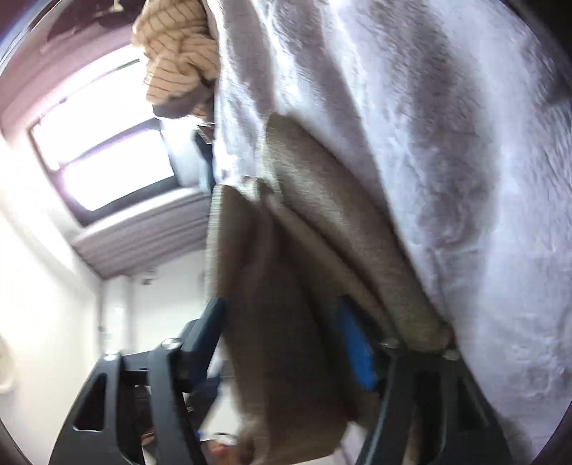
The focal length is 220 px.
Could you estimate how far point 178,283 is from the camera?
7.444ft

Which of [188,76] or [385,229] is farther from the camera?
[188,76]

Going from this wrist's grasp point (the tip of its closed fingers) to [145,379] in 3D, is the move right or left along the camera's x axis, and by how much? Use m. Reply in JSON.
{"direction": "left", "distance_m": 0.055}

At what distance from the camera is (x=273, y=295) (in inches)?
4.85

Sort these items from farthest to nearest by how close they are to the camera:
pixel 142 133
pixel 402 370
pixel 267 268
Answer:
pixel 142 133, pixel 267 268, pixel 402 370

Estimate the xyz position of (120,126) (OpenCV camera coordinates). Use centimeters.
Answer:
(-137.3, -100.0, 129.2)

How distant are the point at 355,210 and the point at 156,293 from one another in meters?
2.616

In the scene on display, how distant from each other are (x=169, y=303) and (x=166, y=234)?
0.748 m

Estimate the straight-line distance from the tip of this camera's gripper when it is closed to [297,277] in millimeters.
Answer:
19

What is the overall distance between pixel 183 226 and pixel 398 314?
229.3 centimetres

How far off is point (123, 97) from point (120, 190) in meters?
0.950

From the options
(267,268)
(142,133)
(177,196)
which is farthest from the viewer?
(177,196)

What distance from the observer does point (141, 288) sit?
221.5 centimetres

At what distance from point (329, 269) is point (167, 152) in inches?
79.27

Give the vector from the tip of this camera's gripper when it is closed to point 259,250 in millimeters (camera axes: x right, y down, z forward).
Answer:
(-14, -33, 1)

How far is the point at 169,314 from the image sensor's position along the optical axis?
2038mm

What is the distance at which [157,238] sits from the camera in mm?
2066

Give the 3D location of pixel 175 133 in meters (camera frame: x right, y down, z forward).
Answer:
(-0.857, -0.889, 1.471)

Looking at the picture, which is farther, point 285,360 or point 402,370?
point 285,360

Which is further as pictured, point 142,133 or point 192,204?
point 192,204

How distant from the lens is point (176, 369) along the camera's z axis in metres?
0.065

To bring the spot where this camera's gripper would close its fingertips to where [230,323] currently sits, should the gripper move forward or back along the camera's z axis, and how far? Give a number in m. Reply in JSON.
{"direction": "back", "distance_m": 0.021}

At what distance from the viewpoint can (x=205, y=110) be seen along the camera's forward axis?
383mm

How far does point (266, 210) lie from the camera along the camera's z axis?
5.49 inches

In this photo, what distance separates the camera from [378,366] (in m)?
0.068

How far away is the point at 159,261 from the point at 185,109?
243.5 cm

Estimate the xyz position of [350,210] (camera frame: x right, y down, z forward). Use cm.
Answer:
(3.2, -1.5, 9.8)
